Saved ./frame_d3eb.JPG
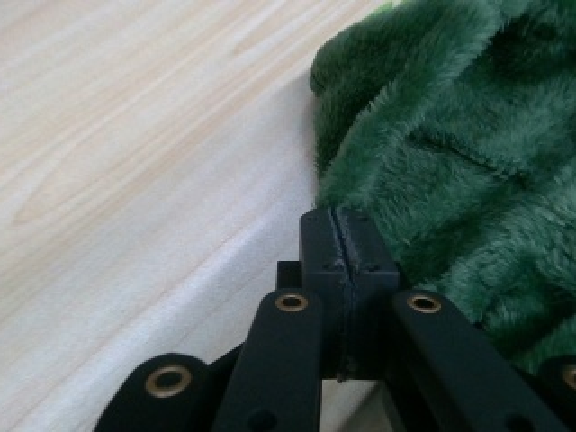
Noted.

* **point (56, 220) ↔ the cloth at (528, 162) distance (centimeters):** 14.1
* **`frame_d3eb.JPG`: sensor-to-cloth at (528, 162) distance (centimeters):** 9.9
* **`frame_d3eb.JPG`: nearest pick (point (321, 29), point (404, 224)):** point (404, 224)
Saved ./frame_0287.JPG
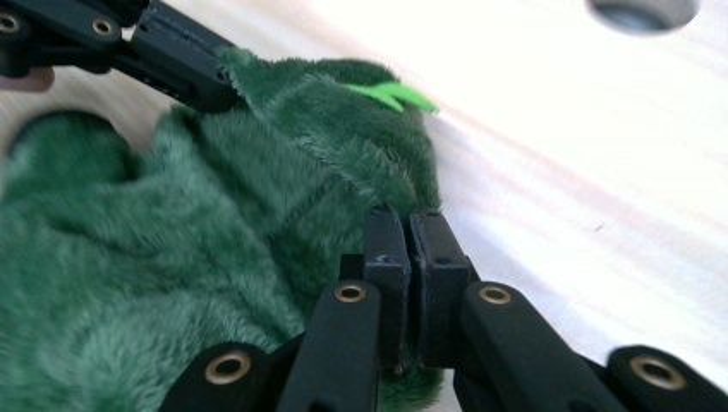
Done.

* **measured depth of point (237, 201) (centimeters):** 12.7
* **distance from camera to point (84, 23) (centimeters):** 11.5
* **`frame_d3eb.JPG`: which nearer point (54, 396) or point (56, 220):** point (54, 396)
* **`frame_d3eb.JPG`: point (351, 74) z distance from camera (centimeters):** 11.8
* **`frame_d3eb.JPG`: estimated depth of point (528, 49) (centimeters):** 12.7
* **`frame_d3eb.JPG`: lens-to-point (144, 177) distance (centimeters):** 13.6
